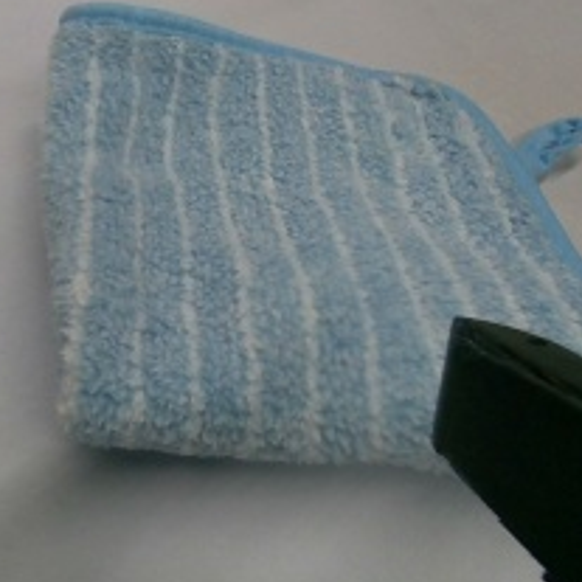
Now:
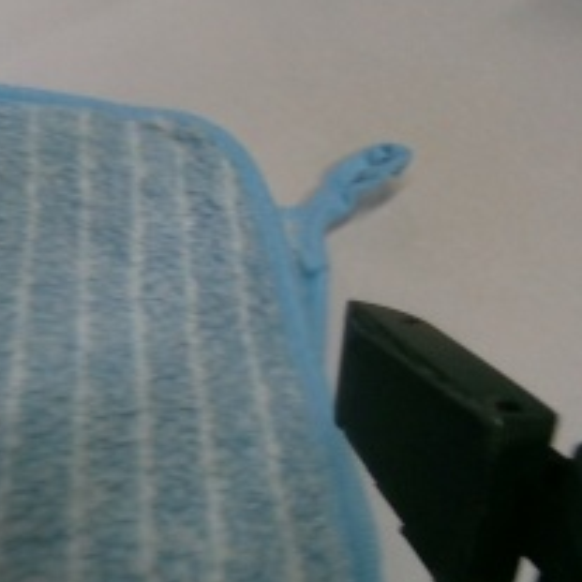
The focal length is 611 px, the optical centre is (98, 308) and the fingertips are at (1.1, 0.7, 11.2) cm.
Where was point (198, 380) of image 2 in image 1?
[486, 267]
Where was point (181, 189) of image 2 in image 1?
[425, 133]
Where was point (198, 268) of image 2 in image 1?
[455, 191]
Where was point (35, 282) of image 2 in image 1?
[327, 191]
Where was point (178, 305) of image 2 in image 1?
[446, 217]
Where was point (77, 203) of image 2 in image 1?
[344, 137]
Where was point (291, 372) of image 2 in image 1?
[563, 265]
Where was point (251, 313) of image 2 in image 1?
[514, 223]
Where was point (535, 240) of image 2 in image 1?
out of view
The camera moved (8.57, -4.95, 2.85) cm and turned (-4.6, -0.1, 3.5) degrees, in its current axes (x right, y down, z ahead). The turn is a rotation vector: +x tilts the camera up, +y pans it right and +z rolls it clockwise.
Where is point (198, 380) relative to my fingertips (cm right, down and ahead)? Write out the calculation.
In image 1: (486, 267)
Lens distortion: small
Corrected for the turn = (486, 267) rotated by (4.6, 0.1, -3.5) degrees = (487, 193)
Shift in x = 487 - 198 = 289 px
Pixels from centre = 487 - 98 = 389 px
Depth = (focal length * move right - pixels from centre * move ahead) / shift = (611 * 8.57 - 389 * 2.85) / 289 = (5236.27 - 1108.65) / 289 = 4127.62 / 289 = 14.3 cm
Right of the camera = (x - centre x) * depth / focal length = (198 - 98) * 14.3 / 611 = 2.3 cm
Down from the camera = (y - centre y) * depth / focal length = (380 - 308) * 14.3 / 611 = 1.7 cm
From the fingertips = (right, down, depth) - fingertips = (2.3, 1.7, 14.3) - (1.1, 0.7, 11.2) = (1.2, 1.0, 3.1) cm
Between the fingers? no
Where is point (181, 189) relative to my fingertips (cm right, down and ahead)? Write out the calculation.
In image 1: (425, 133)
Lens distortion: small
Corrected for the turn = (425, 133) rotated by (4.6, 0.1, -3.5) degrees = (422, 58)
Shift in x = 422 - 181 = 241 px
Pixels from centre = 422 - 98 = 324 px
Depth = (focal length * move right - pixels from centre * move ahead) / shift = (611 * 8.57 - 324 * 2.85) / 241 = (5236.27 - 923.4) / 241 = 4312.87 / 241 = 17.9 cm
Right of the camera = (x - centre x) * depth / focal length = (181 - 98) * 17.9 / 611 = 2.4 cm
Down from the camera = (y - centre y) * depth / focal length = (189 - 308) * 17.9 / 611 = -3.5 cm
From the fingertips = (right, down, depth) - fingertips = (2.4, -3.5, 17.9) - (1.1, 0.7, 11.2) = (1.3, -4.2, 6.7) cm
Between the fingers? no
